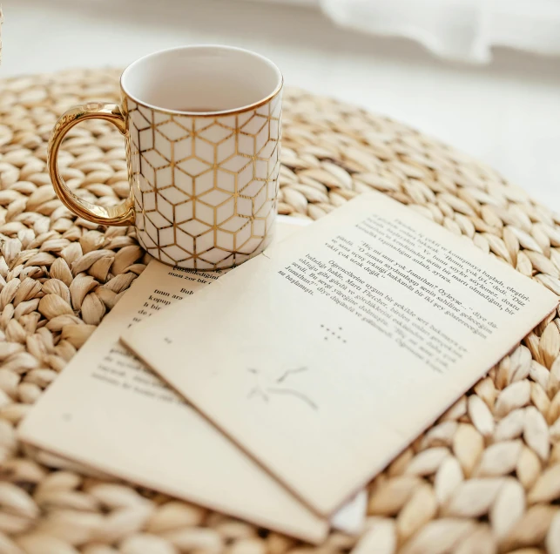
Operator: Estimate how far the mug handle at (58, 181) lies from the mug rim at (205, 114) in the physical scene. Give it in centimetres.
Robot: 9.9 centimetres
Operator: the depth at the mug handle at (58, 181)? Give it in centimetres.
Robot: 49.7 centimetres
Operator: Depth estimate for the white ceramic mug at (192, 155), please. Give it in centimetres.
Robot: 46.1 centimetres
